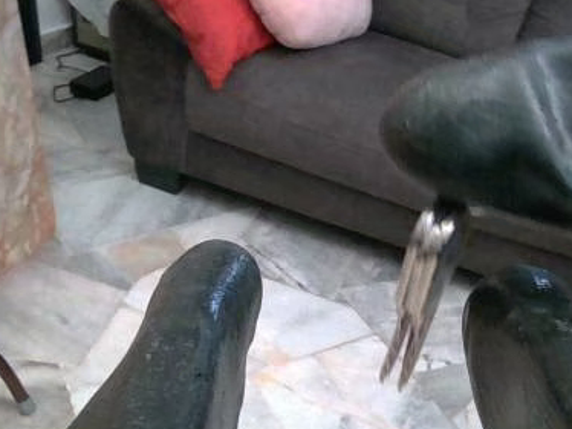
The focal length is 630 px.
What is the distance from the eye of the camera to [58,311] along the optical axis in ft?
4.105

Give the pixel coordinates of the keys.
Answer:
[421, 288]

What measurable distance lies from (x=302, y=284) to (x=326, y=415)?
14.50 inches

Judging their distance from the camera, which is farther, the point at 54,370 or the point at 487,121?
the point at 54,370

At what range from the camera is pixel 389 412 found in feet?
3.663

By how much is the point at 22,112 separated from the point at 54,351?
453 millimetres

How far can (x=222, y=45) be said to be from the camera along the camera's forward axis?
135.0 cm

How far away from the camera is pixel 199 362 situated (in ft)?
0.223

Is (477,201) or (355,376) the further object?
(355,376)

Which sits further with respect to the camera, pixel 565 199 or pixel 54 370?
pixel 54 370

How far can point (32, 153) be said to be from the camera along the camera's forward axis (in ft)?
3.312

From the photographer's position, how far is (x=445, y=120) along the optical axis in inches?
3.61

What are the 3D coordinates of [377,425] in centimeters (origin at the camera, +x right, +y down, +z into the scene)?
(16.4, 38.2, 109.0)

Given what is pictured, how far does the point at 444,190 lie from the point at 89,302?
1.273m

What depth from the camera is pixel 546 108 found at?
3.55 inches

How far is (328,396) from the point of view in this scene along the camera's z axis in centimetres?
113.4

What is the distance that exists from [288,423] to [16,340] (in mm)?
539

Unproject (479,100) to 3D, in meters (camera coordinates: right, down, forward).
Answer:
(0.028, -0.017, 0.091)
